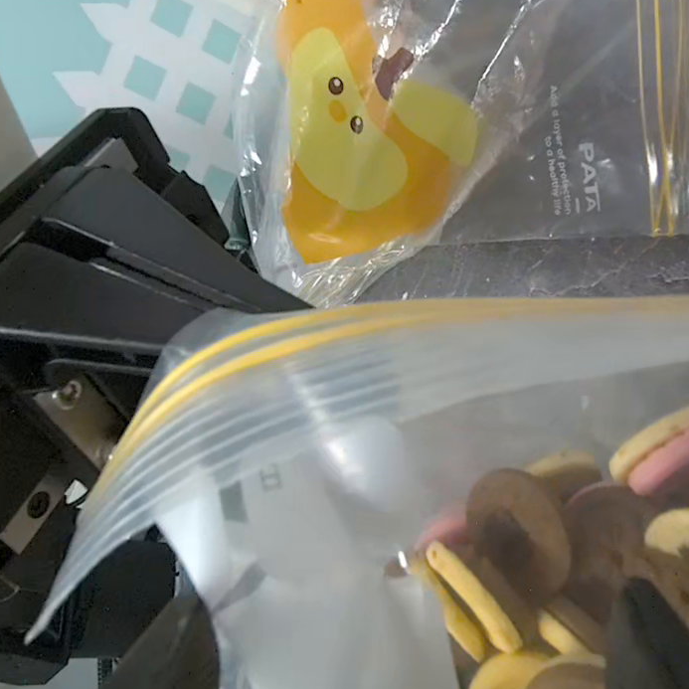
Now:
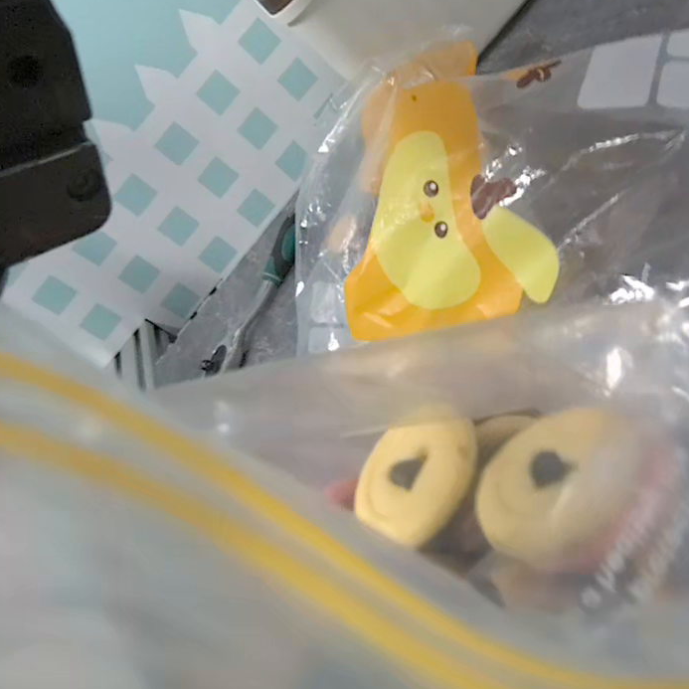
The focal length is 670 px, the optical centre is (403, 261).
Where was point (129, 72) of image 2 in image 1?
[50, 82]
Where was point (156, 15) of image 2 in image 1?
[58, 15]
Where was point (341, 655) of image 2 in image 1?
moved
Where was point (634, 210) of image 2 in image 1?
[533, 35]
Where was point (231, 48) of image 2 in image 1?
[144, 28]
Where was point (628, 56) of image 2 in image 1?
out of view
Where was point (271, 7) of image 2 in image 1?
out of view
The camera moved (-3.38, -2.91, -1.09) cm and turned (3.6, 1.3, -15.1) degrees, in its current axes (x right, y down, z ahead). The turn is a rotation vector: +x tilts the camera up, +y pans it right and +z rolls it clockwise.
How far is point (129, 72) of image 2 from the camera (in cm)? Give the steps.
Same point in image 1: (50, 82)
Lens distortion: small, but non-square pixels can throw off triangulation
Depth by eye ≈ 59.5 cm
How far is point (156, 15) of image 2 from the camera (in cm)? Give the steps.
Same point in image 1: (58, 15)
Lens distortion: small, but non-square pixels can throw off triangulation
Depth by eye ≈ 58.4 cm
